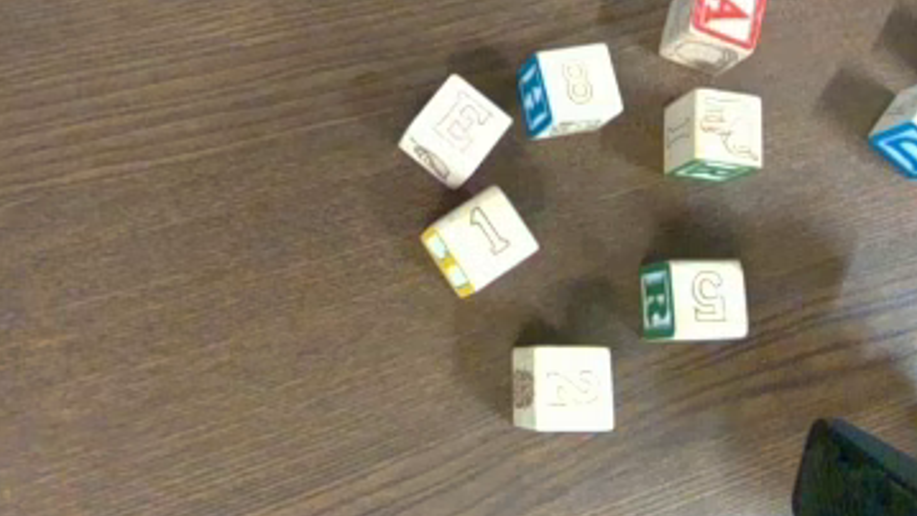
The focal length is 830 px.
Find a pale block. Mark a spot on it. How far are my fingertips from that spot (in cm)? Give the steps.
Where the fingertips would meet: at (387, 471), depth ≈ 9.5 cm
Pale block: at (560, 371), depth ≈ 30.7 cm
Ahead = object depth - fingertip depth = 30.7 - 9.5 = 21.2 cm
Right of the fingertips ≈ 6.2 cm
Down from the fingertips ≈ 3.8 cm
Total distance = sqrt(ahead^2 + right^2 + down^2) = sqrt(21.2^2 + 6.2^2 + 3.8^2) = 22.4 cm
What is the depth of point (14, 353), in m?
0.310
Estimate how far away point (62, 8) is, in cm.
34.5
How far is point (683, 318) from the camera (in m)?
0.318
